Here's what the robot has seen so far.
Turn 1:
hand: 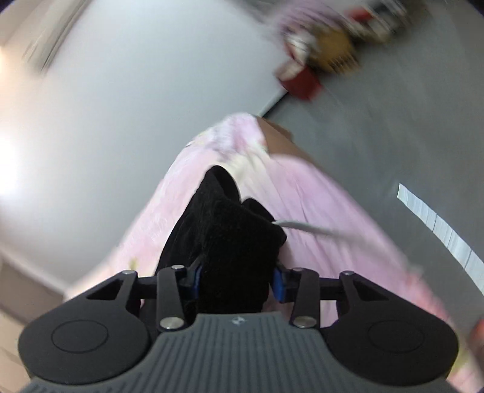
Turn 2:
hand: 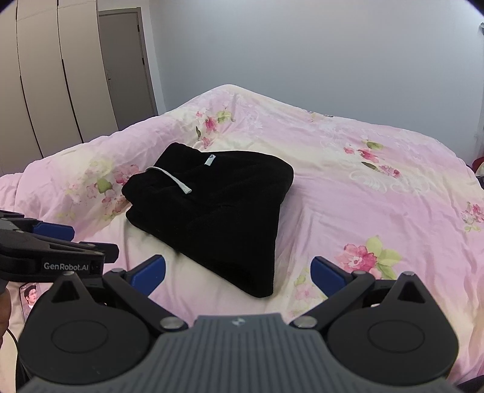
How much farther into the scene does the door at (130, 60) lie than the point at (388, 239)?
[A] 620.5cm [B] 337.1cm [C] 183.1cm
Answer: C
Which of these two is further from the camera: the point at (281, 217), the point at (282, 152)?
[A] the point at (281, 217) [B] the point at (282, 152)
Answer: B
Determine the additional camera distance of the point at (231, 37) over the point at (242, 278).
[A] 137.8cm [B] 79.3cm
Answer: A
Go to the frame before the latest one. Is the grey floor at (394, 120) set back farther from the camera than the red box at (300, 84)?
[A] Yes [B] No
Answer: B
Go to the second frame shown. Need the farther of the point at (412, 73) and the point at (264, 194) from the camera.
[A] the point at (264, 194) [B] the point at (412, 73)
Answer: B
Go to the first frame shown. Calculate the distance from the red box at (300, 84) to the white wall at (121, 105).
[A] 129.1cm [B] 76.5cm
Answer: A
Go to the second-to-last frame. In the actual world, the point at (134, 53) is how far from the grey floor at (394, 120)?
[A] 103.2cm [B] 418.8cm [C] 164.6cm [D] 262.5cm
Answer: C
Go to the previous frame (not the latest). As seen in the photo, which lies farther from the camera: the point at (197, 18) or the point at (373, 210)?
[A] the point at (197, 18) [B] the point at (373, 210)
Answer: A
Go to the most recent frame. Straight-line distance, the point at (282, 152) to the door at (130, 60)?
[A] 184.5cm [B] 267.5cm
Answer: B
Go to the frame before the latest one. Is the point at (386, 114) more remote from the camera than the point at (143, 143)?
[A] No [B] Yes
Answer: A
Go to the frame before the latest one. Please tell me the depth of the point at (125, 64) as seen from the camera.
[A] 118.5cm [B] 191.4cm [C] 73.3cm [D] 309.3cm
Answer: A
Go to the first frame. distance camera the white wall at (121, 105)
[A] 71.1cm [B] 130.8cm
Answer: B
